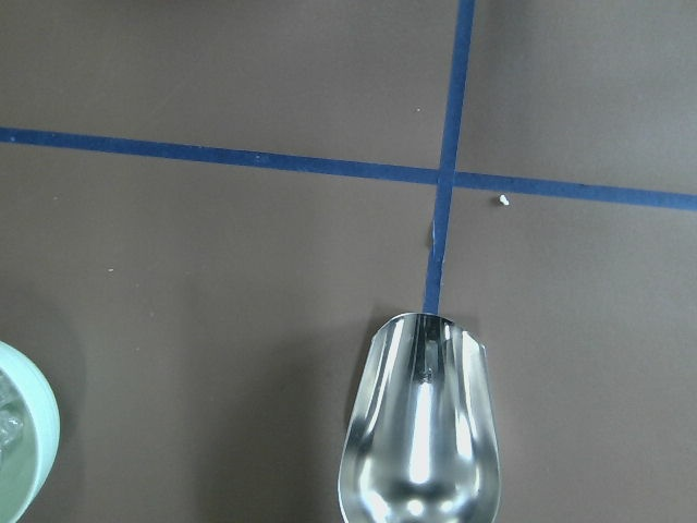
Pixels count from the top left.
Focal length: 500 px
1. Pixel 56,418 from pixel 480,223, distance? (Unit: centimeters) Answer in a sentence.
Measured in 3D, the distance from pixel 56,418 to pixel 480,223 is 30.3 centimeters.
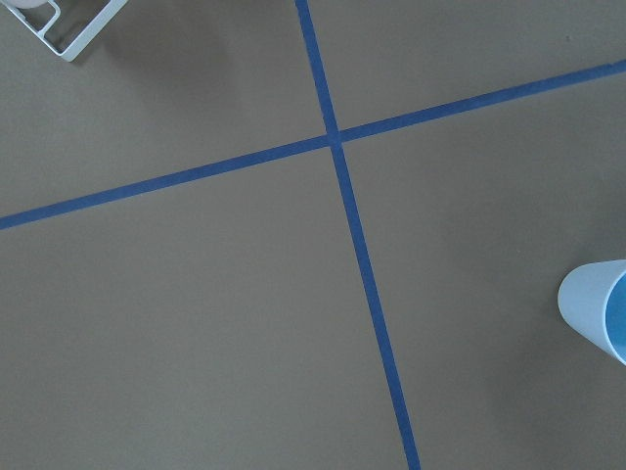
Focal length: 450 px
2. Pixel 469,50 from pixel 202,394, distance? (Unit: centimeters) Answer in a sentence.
Measured in 3D, the distance from pixel 469,50 to pixel 202,394 is 36.4 centimeters.
